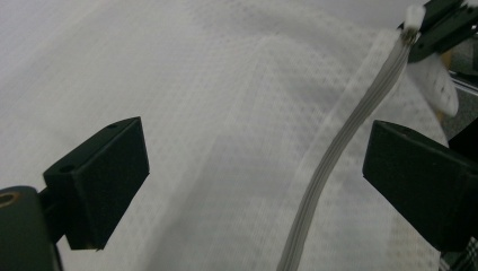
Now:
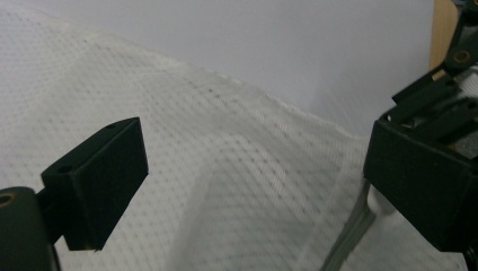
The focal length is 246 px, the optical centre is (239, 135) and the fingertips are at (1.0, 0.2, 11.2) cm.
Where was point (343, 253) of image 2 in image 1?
[360, 118]
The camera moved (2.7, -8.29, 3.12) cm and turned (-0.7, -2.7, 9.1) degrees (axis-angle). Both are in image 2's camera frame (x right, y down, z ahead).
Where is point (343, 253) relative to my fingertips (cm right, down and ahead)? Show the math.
Match in image 1: (360, 118)
Lens distortion: small
Corrected for the turn = (360, 118) rotated by (0.7, 2.7, -9.1) degrees = (370, 94)
Shift in y = 94 - 253 = -159 px
Pixels from centre = 94 - 135 = -41 px
Depth = (focal length × move down - pixels from centre × move ahead) / shift = (246 × (-8.29) - (-41) × 3.12) / (-159) = (-2039.34 - (-127.92)) / (-159) = -1911.42 / (-159) = 12.0 cm
Right of the camera = (x - centre x) × depth / focal length = (343 - 239) × 12.0 / 246 = 5.1 cm
Down from the camera = (y - centre y) × depth / focal length = (253 - 135) × 12.0 / 246 = 5.8 cm
From the fingertips = (right, down, depth) - fingertips = (5.1, 5.8, 12.0) - (1.0, 0.2, 11.2) = (4.1, 5.6, 0.8) cm
Would the fingertips close on that exact spot? no
